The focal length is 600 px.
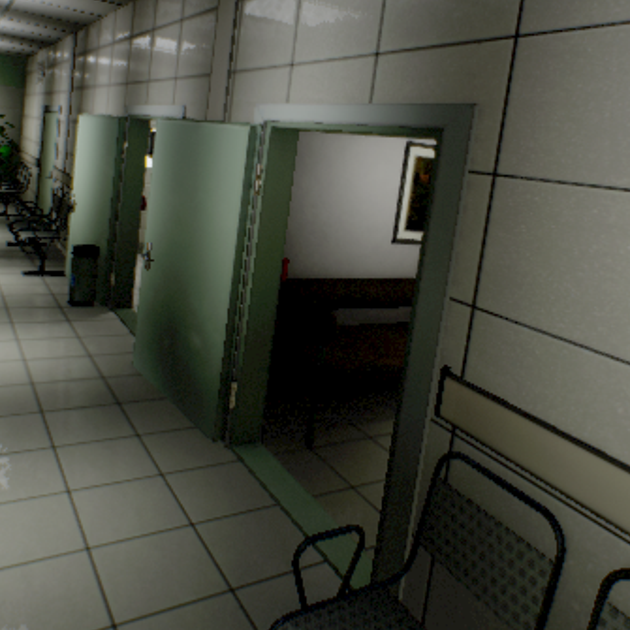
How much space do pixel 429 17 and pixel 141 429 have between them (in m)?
3.12

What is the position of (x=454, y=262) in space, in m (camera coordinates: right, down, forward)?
(0.53, -0.21, 2.28)

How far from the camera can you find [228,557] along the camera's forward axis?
10.0 feet

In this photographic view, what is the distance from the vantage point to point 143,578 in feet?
9.40

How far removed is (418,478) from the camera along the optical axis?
250 centimetres

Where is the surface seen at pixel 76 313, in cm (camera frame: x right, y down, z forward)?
(-246, -7, 636)

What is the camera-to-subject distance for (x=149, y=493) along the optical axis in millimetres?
3476

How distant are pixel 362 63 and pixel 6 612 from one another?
2750 mm

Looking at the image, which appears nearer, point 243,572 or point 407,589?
point 407,589

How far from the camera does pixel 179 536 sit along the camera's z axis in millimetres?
3162

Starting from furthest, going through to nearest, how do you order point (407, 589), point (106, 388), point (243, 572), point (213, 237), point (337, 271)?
point (337, 271) > point (106, 388) > point (213, 237) > point (243, 572) > point (407, 589)

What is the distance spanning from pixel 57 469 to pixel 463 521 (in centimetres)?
242

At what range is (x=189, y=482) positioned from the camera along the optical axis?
363 cm

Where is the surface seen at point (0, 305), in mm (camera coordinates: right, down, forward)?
(-3199, -146, 6287)

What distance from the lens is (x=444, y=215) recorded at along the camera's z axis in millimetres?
2274

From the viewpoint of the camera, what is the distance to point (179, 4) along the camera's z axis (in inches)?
191

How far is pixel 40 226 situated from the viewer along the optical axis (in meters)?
8.34

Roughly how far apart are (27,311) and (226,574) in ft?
14.1

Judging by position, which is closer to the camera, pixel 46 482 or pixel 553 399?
pixel 553 399

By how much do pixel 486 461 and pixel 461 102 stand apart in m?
1.33

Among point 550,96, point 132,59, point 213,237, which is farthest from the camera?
point 132,59

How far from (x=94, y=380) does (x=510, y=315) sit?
3.63 meters

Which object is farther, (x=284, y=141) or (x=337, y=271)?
(x=337, y=271)
